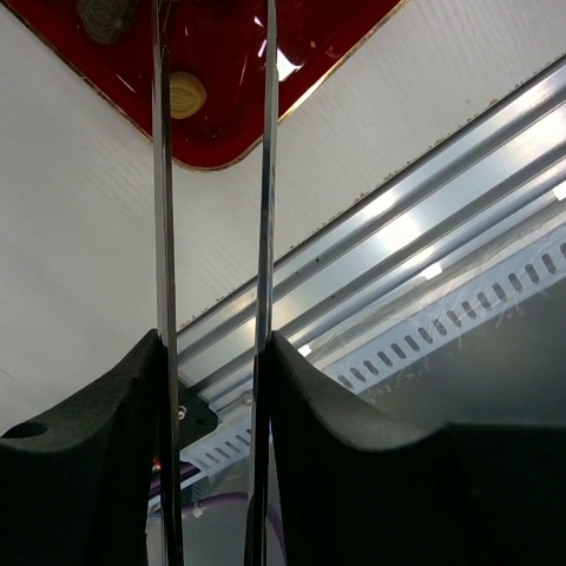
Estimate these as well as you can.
- lateral correction for the red tray located at <216, 41>: 0.1 centimeters to the right
- axial distance tip to the red tray located at <216, 41>: 15.5 centimeters
